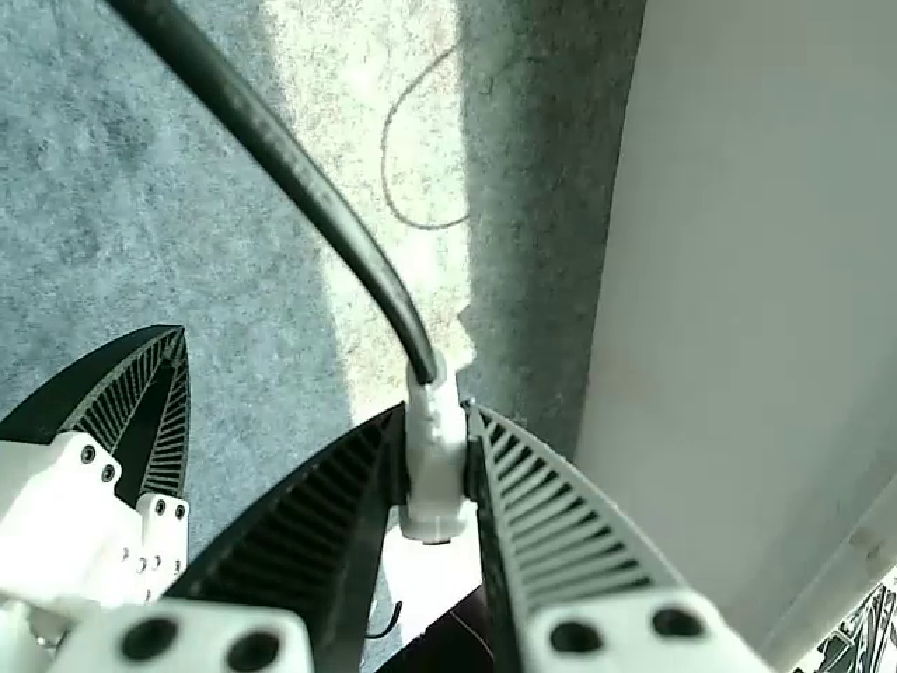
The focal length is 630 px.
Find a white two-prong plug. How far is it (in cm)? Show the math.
Location: (432, 449)
Edge pixels: (405, 444), (465, 447)
Size in the image = sqrt((465 - 405)^2 + (447 - 444)^2) = 60 px
Physical size: about 1.1 cm
Depth = focal length * physical size / size in the image = 630 * 1.1 / 60 = 11.6 cm
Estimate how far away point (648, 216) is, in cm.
44.0
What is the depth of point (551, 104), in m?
0.367
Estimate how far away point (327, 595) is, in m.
0.082
